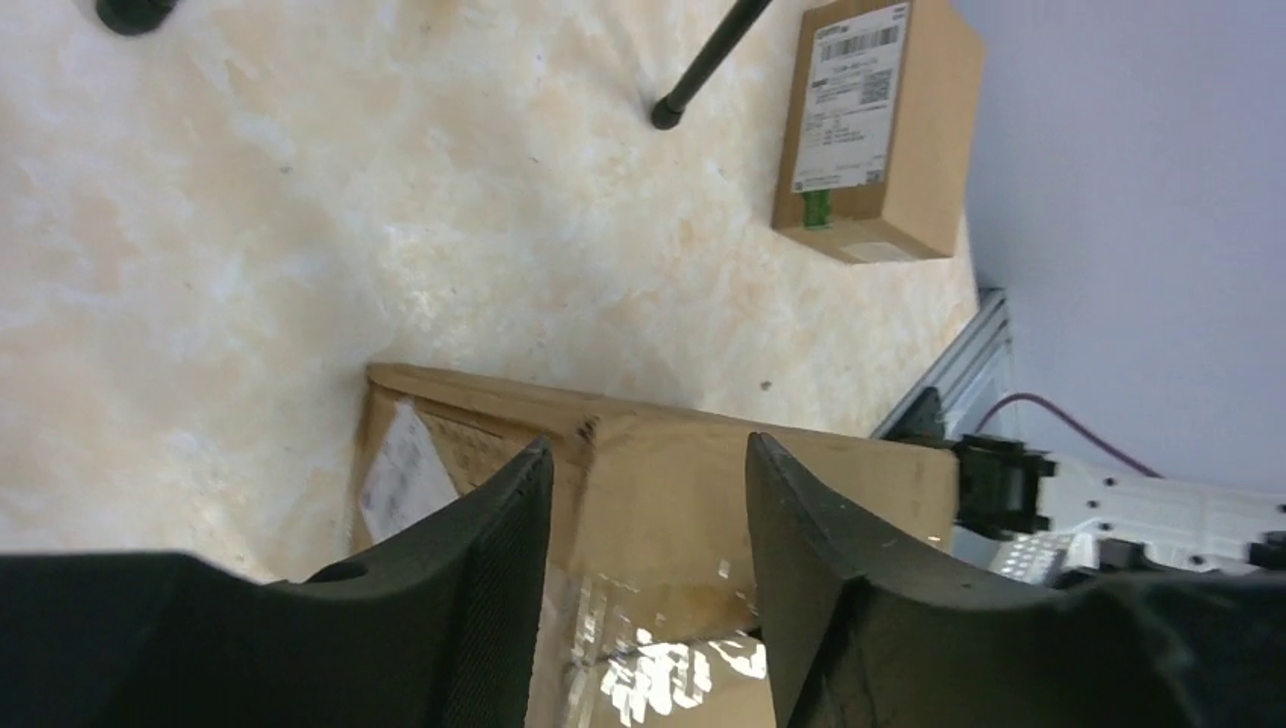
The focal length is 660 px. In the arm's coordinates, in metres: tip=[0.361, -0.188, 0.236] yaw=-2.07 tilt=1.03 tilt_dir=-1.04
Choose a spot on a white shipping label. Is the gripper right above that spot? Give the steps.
White shipping label: pixel (850, 102)
Where the gripper would land: (356, 387)
Offset right in the picture ~ 0.326 m
Offset up in the picture ~ 0.196 m
Picture right, in the arm's axes = (cos(yaw), sin(yaw)) = (cos(-2.07), sin(-2.07)) = (-0.479, -0.878)
Picture up, in the arm's axes = (-sin(yaw), cos(yaw)) = (0.878, -0.479)
Move = offset right * picture right + offset up * picture up = 0.326 * (-0.479, -0.878) + 0.196 * (0.878, -0.479) = (0.016, -0.380) m
Goal = tip + move = (0.361, -0.188) + (0.016, -0.380) = (0.377, -0.568) m
Distance to move = sqrt(0.016**2 + (-0.380)**2) = 0.380 m
Lined up (within 0.02 m)? 0.380 >= 0.02, so no
